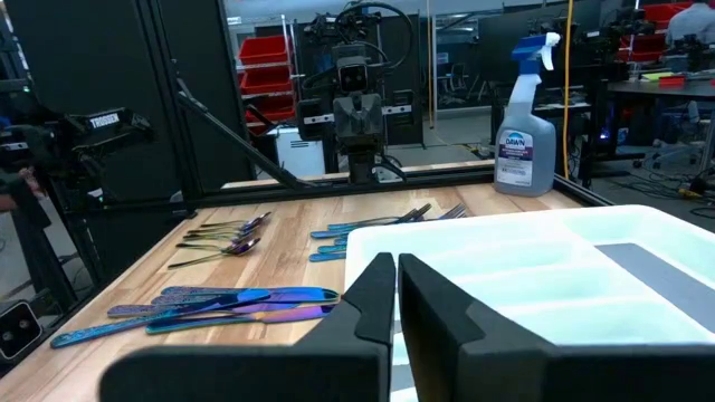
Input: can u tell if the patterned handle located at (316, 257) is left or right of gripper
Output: Left
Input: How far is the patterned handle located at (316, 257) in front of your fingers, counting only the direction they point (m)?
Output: ~0.364 meters
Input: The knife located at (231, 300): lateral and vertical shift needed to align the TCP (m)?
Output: Left 0.163 meters, down 0.202 meters
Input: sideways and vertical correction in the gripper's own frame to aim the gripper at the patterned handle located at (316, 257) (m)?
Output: Left 0.073 meters, down 0.198 meters
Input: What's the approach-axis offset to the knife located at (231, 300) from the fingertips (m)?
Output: ~0.264 meters
